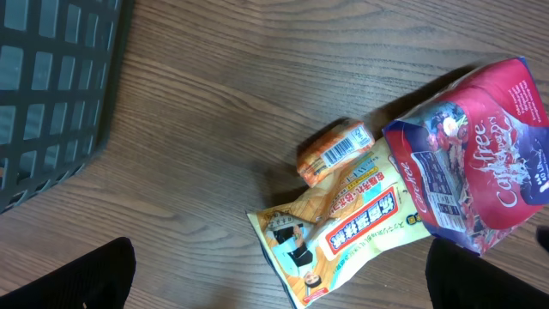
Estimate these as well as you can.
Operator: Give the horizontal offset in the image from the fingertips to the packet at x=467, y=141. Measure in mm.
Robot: 151 millimeters to the right.
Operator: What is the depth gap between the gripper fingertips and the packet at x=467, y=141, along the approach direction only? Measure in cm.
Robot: 12.9 centimeters in the pointing direction.
